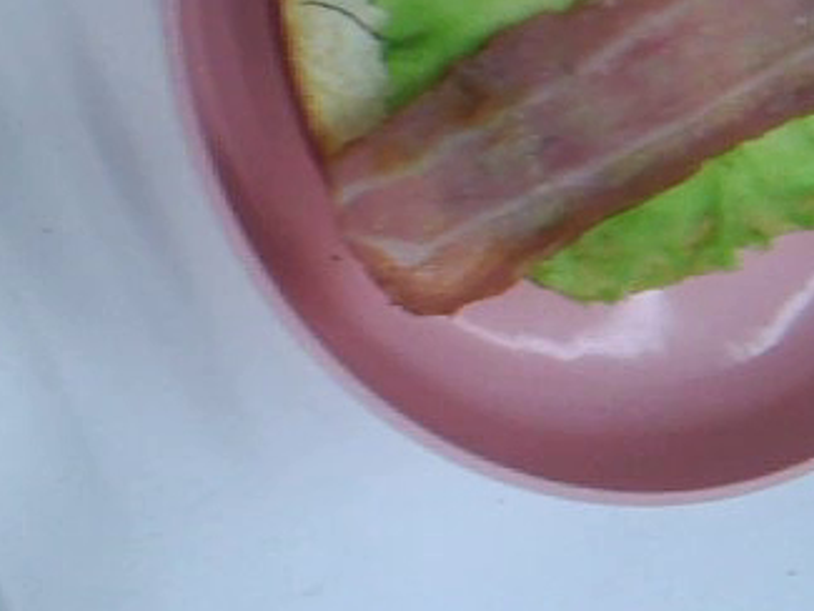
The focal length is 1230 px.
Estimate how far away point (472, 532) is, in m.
0.293
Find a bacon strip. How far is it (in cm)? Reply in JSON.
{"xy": [592, 106], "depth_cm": 25.4}
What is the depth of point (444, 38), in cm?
24.9
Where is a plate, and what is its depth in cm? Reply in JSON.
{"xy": [710, 386], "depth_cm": 28.9}
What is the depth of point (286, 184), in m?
0.259
